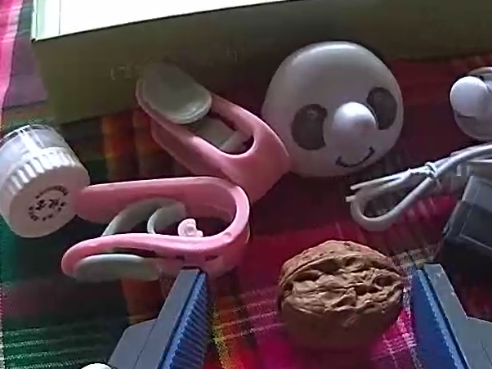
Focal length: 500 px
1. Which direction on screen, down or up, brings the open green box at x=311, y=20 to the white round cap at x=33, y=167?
down
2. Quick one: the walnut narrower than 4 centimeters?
yep
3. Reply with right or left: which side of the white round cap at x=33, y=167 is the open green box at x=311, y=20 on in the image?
right
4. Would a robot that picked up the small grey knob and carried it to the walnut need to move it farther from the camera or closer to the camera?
closer
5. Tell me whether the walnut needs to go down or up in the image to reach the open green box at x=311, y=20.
up
